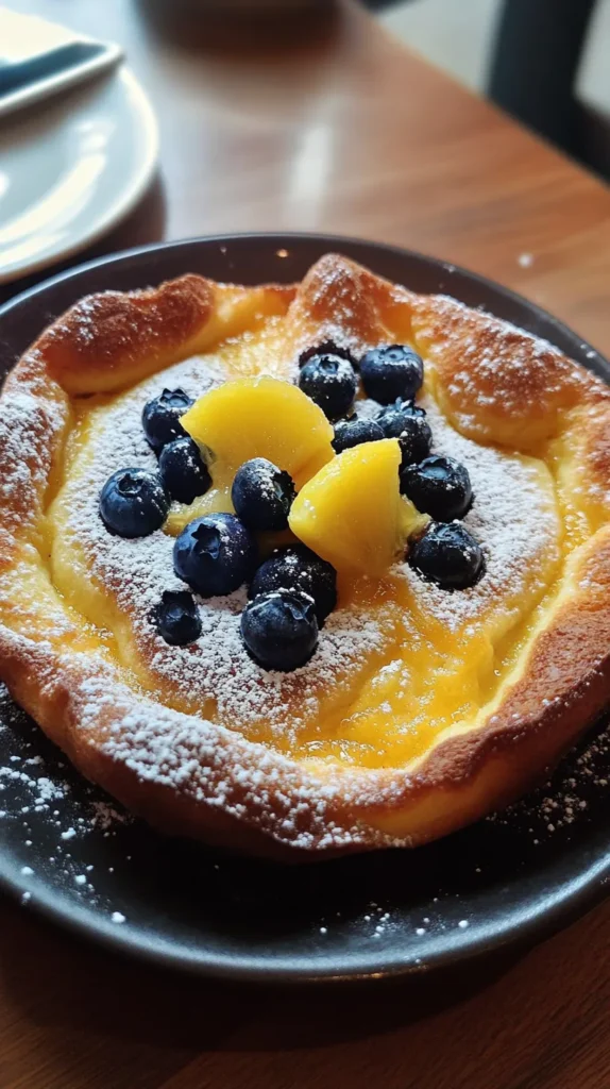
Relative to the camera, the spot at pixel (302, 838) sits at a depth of 0.269 metres.
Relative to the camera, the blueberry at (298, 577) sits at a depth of 0.302 metres.
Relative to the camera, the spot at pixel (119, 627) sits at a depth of 0.306 metres.
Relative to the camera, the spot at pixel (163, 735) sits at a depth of 0.278 metres.
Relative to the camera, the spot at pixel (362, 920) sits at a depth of 0.266 metres.
